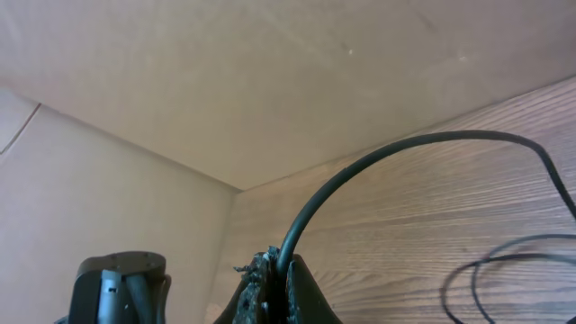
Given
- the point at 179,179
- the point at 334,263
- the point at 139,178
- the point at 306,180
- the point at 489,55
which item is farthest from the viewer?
the point at 179,179

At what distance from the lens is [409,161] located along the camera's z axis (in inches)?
20.70

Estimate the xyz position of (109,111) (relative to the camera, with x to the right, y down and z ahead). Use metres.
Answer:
(-0.434, -0.121, 0.715)

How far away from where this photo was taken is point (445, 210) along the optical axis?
0.441 m

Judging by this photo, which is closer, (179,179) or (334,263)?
(334,263)

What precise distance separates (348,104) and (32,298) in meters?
0.889

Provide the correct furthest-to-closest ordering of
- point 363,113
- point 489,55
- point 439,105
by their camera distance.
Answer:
1. point 363,113
2. point 439,105
3. point 489,55

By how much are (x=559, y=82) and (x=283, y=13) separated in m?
0.376

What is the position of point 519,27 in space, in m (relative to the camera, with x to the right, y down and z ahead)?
(0.269, -0.153, 0.332)

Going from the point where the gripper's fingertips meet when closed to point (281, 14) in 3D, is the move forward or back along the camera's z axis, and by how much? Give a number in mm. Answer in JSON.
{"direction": "forward", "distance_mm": 283}

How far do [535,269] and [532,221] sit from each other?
55 millimetres

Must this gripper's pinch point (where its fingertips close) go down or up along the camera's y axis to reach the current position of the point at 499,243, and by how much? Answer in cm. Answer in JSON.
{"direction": "down", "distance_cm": 7.1}

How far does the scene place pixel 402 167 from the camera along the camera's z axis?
0.534 meters

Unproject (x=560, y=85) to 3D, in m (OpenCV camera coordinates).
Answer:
(0.361, -0.099, 0.380)

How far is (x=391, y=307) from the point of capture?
451 millimetres

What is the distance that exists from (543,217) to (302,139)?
42.3 centimetres

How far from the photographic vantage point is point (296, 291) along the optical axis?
67mm

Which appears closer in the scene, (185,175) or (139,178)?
(139,178)

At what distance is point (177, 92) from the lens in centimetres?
58.0

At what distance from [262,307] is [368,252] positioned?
19.91 inches

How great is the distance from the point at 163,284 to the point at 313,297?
238 mm

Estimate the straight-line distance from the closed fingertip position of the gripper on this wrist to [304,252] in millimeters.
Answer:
596

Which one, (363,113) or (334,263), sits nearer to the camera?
(363,113)

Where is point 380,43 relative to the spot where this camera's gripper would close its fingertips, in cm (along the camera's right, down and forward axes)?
(12.6, -19.0, 29.3)

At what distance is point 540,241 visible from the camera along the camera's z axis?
0.336 meters

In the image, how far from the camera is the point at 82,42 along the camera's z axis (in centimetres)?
50.3

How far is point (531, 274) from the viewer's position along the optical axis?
33.2 centimetres
